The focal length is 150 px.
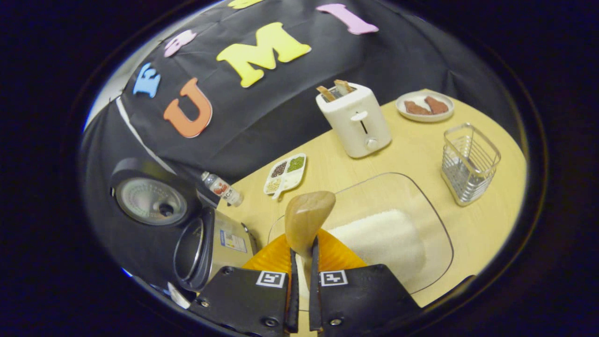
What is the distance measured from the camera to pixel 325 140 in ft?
1.697

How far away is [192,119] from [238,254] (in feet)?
2.329

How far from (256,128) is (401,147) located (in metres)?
0.571

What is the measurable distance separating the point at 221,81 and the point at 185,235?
2.223 ft

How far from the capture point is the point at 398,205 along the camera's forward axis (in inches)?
8.59

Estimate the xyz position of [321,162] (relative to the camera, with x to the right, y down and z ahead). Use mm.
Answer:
(61, -33, 447)

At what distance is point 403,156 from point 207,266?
439mm

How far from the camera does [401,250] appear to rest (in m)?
0.162

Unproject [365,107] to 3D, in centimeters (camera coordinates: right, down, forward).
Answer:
(12.9, -14.6, 25.5)

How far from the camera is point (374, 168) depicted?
30.9cm

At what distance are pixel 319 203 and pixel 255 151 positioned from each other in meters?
0.660

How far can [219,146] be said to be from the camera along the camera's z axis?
2.151ft

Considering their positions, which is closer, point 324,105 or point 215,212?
point 215,212

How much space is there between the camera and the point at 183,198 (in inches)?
9.89

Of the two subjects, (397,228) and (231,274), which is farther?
(397,228)

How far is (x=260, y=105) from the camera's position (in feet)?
1.861

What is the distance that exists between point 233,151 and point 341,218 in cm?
61.8

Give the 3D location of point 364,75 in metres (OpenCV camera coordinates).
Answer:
(0.268, -0.459, 0.465)

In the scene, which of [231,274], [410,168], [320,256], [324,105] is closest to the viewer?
[231,274]

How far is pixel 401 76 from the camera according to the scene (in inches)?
17.06

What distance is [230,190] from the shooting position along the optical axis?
504 mm

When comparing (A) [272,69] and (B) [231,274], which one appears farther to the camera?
(A) [272,69]

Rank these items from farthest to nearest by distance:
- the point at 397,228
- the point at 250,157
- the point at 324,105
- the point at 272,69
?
the point at 250,157
the point at 272,69
the point at 324,105
the point at 397,228
